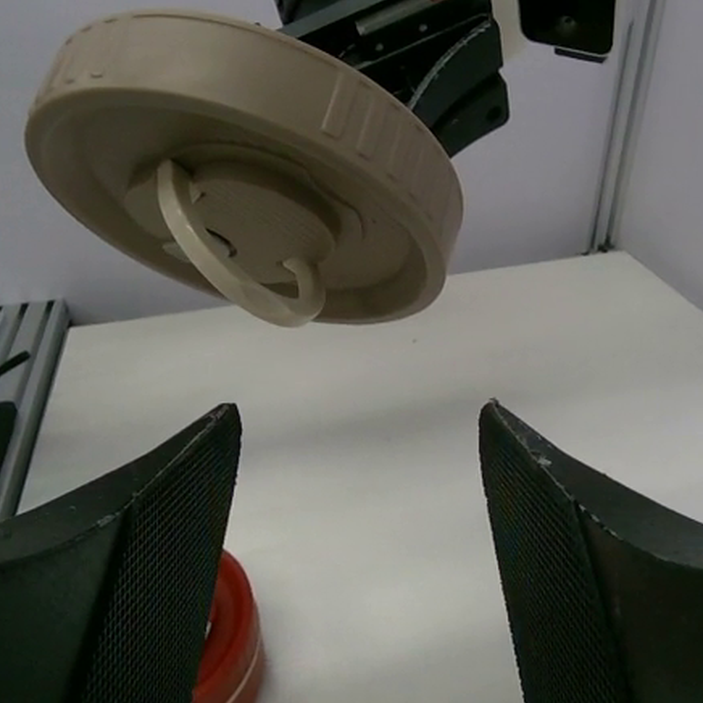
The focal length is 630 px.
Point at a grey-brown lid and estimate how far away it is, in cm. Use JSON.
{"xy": [195, 139], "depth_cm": 14.3}
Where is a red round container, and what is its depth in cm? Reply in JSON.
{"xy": [234, 655], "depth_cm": 32.6}
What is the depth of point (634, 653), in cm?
6.8
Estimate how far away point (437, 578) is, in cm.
43.0
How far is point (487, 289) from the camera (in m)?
0.761
